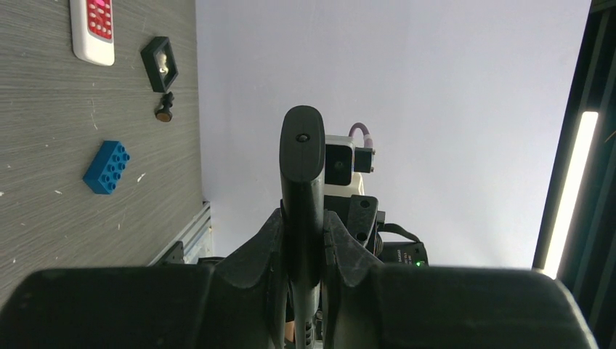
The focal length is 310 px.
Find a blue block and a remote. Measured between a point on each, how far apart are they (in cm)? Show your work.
Blue block: at (103, 174), depth: about 37.7 cm
Remote: at (88, 32), depth: about 34.7 cm
Offset in the image plane: about 15.9 cm
Depth offset = 37.7 - 34.7 = 3.0 cm
Total distance = sqrt(offset in the image plane^2 + depth offset^2) = sqrt(15.9^2 + 3.0^2) = 16.2 cm
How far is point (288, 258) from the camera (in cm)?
11.6
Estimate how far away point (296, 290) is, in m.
0.13
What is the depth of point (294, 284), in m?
0.12
